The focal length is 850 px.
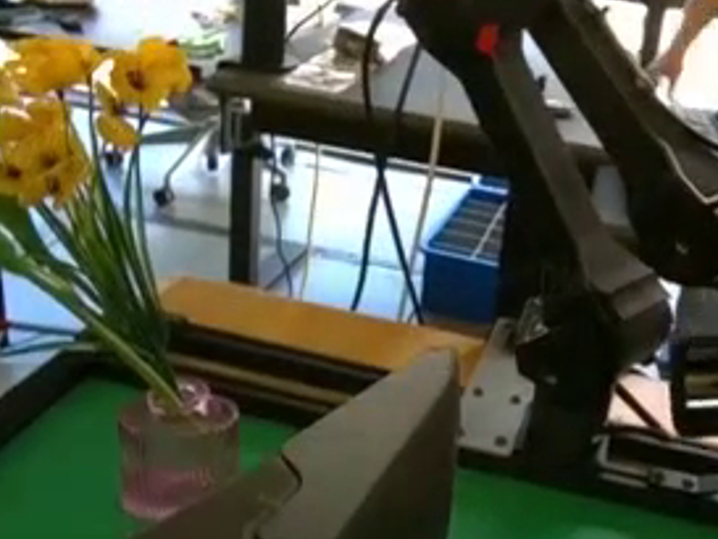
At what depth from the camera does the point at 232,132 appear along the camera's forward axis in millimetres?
1007

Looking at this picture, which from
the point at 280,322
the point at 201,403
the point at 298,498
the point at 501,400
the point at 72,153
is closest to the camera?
the point at 298,498

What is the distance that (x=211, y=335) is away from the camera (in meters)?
0.725

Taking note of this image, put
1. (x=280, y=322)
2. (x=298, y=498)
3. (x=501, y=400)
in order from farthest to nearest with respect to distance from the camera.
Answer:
(x=280, y=322)
(x=501, y=400)
(x=298, y=498)

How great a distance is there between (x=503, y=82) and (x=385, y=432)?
20.36 inches

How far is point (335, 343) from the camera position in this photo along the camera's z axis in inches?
29.02

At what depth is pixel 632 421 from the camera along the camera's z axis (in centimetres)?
62.5

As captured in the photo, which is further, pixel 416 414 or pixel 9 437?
pixel 9 437

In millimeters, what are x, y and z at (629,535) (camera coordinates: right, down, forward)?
(180, 179, 553)

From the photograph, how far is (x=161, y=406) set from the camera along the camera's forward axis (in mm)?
538

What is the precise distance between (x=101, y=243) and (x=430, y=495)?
415mm

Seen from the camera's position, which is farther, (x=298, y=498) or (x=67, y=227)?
(x=67, y=227)

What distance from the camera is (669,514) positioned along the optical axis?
1.869 ft

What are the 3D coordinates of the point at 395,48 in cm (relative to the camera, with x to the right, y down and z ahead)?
(4.8, -27.5, 106.7)

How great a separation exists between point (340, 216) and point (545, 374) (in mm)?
2284

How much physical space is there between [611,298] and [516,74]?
167 mm

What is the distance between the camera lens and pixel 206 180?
3096 millimetres

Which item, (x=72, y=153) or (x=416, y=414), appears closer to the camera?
(x=416, y=414)

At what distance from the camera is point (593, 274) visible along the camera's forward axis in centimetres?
54.0

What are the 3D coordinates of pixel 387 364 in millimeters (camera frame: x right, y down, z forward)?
(26, 77, 711)

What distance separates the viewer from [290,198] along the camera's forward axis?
2.930 m

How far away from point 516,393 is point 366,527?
609 mm

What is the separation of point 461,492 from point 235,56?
599 millimetres
